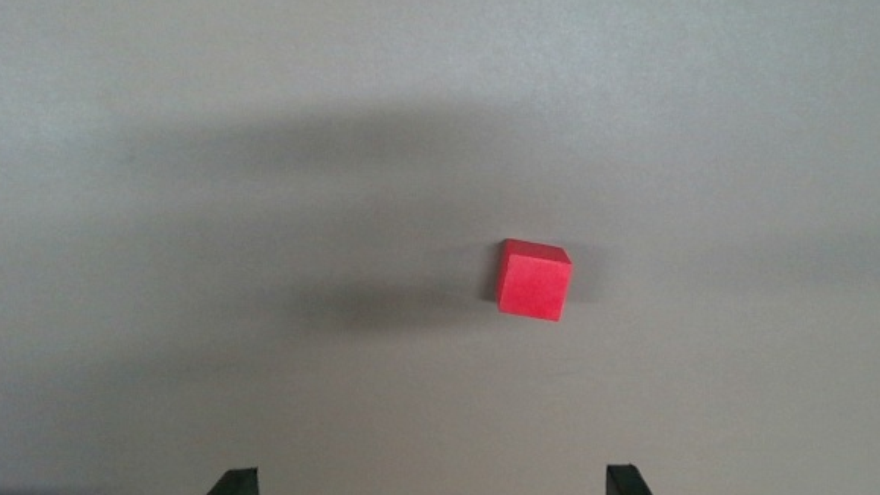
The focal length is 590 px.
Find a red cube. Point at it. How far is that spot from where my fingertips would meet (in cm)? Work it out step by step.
Where the fingertips would meet: pixel (434, 477), depth ≈ 16.4 cm
Red cube: pixel (535, 269), depth ≈ 32.5 cm
Forward = object depth − fingertip depth = 32.5 − 16.4 = 16.1 cm
Right of the fingertips ≈ 4.5 cm
Down from the fingertips ≈ -5.7 cm
Total distance = √(forward² + right² + down²) = √(16.1² + 4.5² + (-5.7)²) = 17.7 cm
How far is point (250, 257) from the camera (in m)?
0.35
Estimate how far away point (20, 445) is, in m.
0.39
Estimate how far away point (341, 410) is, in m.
0.38
